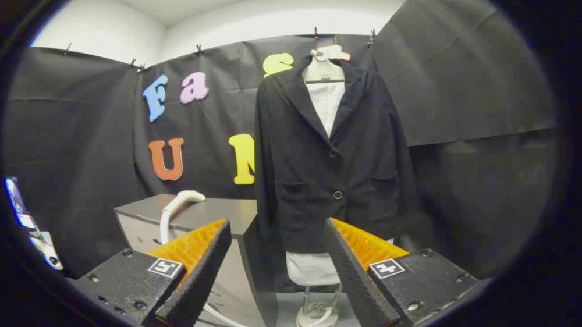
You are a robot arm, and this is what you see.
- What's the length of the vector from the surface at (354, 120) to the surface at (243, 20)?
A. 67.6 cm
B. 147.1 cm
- B
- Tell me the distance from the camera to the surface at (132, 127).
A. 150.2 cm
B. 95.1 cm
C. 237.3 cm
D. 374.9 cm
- B
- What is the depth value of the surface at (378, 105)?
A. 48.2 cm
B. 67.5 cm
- A
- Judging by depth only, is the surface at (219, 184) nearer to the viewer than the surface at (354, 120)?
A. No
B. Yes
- A
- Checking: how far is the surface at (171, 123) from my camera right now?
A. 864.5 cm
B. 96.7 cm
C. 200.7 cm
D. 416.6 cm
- B
